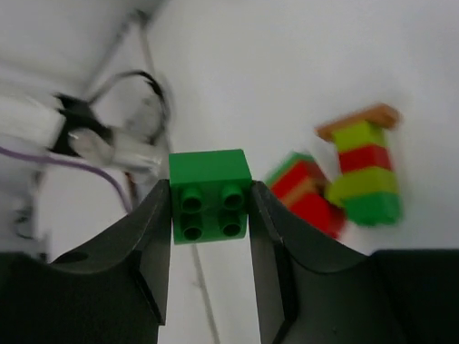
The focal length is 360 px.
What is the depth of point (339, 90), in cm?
34.7
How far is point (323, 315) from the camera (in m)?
0.055
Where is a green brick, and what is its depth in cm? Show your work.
Pixel: (210, 181)
Edge pixels: (209, 152), (214, 240)
Size in the image = √((214 - 209)² + (240 - 152)²) = 88 px
Actual size ≈ 3.6 cm
Distance from the camera = focal length · actual size / size in the image = 360 · 3.6 / 88 = 14.7 cm
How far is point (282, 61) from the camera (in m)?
0.410
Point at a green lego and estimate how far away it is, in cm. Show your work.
Pixel: (378, 208)
Edge pixels: (346, 210), (401, 207)
Size in the image = √((401 - 346)² + (210 - 207)²) = 55 px
Actual size ≈ 4.2 cm
Distance from the camera = focal length · actual size / size in the image = 360 · 4.2 / 55 = 27.5 cm
